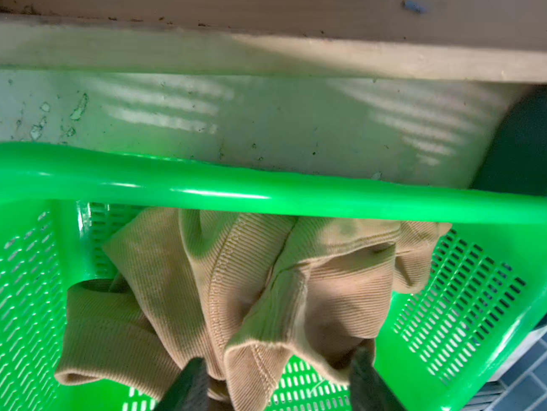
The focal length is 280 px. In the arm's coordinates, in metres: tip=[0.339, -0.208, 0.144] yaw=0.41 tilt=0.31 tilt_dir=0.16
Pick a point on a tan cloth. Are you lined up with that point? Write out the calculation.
Tan cloth: at (250, 290)
Going straight down, the gripper lands at: (245, 257)
Error right in the image ≈ 0.000 m
Error up in the image ≈ -0.015 m
Image right, in the arm's axes = (cos(yaw), sin(yaw)) = (cos(0.41), sin(0.41)) = (0.917, 0.399)
Image up, in the arm's axes = (-sin(yaw), cos(yaw)) = (-0.399, 0.917)
Move = error right × image right + error up × image up = 0.000 × (0.917, 0.399) + (-0.015) × (-0.399, 0.917) = (0.006, -0.014) m
New position = tip + move = (0.339, -0.208) + (0.006, -0.014) = (0.345, -0.222) m
Distance to move = √(0.006² + (-0.014)²) = 0.015 m
Lined up (within 0.02 m)? 0.015 < 0.02, so yes
